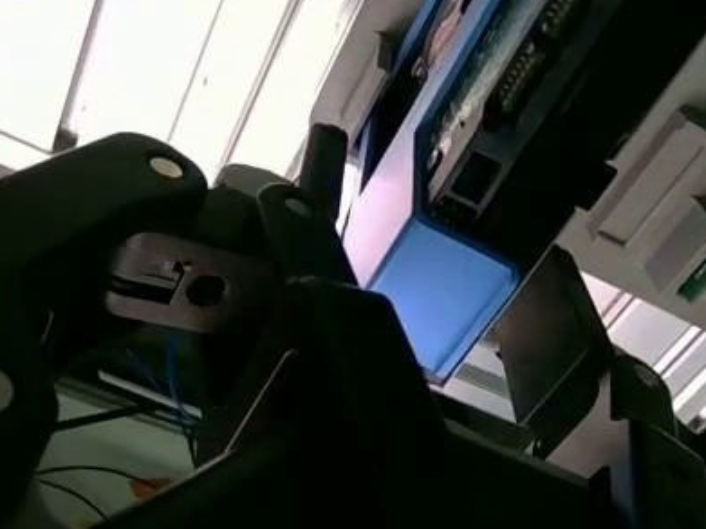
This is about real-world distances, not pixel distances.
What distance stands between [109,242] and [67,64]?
0.206 metres

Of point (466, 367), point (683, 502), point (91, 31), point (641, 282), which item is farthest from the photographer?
point (466, 367)

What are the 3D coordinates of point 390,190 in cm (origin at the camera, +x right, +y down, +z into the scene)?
(0.8, -1.5, 14.4)

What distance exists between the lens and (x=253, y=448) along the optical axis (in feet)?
0.253

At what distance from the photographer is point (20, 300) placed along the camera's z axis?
0.075 m

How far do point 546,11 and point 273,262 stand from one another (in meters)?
0.055

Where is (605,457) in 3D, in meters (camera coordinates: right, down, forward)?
(0.035, 0.027, 0.097)

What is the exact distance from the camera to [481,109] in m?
0.114

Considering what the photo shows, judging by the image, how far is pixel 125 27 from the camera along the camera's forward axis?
0.262 m

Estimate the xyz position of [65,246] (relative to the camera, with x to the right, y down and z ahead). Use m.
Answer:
(-0.034, -0.002, 0.085)

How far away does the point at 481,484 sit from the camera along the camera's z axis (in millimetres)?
80

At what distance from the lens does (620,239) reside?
277mm

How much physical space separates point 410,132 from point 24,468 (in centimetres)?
10.5

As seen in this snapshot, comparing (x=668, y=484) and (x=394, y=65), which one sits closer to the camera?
(x=668, y=484)

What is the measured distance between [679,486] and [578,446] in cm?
2.3

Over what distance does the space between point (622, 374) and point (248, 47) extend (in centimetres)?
19.5

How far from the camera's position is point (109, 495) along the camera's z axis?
4.662ft

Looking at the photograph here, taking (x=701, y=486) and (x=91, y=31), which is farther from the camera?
(x=91, y=31)

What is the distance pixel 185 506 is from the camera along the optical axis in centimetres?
6.7

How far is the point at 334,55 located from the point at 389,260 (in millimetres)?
151

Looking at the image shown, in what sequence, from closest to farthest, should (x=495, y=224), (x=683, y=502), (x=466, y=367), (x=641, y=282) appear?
(x=683, y=502) → (x=495, y=224) → (x=641, y=282) → (x=466, y=367)

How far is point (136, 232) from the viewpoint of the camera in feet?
0.313

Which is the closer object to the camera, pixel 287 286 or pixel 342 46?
pixel 287 286
